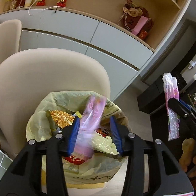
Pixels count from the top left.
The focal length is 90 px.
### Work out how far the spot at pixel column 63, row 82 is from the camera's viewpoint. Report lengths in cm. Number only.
21.2

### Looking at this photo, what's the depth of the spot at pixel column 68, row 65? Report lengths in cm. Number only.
20.2

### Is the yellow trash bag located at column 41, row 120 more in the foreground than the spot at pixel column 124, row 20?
yes

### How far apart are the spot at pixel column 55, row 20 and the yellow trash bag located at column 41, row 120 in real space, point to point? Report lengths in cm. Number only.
62.4

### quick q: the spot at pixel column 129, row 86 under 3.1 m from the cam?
yes

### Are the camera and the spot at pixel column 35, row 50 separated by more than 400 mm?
no

